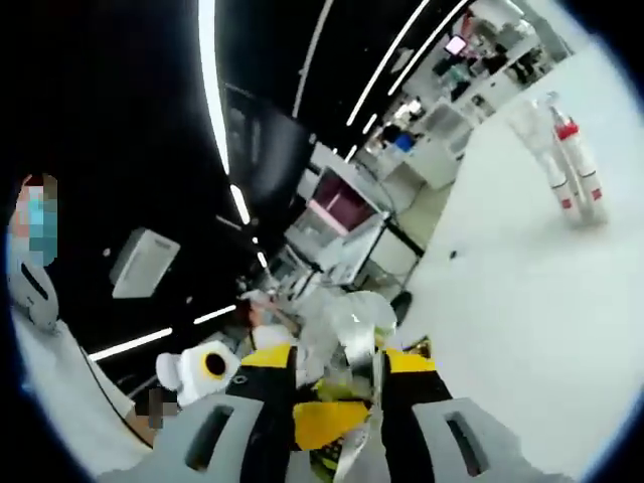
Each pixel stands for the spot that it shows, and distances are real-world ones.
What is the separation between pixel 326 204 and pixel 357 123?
4707 mm

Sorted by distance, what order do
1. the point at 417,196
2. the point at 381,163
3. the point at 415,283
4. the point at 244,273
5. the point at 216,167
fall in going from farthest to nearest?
the point at 244,273 → the point at 417,196 → the point at 381,163 → the point at 216,167 → the point at 415,283

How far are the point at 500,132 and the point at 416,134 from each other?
2232 millimetres

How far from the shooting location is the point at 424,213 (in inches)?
109.41

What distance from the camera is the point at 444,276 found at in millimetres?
404

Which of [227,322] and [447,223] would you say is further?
[227,322]

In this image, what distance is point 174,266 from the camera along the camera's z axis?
276.6cm

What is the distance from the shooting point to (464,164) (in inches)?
25.90

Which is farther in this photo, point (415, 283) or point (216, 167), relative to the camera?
point (216, 167)

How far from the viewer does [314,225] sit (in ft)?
16.42

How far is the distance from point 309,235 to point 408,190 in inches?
102.59

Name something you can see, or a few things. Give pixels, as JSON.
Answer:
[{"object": "table", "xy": [523, 292]}, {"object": "crinkled silver sachet", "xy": [347, 342]}]

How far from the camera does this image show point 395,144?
2.62m

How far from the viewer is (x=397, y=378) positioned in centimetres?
7.8

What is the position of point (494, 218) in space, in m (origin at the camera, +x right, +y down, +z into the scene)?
(0.328, -0.068, 0.347)

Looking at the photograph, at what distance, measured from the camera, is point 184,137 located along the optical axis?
5.473 feet

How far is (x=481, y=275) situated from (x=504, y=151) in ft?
1.41

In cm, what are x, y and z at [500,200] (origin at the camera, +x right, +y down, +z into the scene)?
(36.2, -11.2, 35.5)
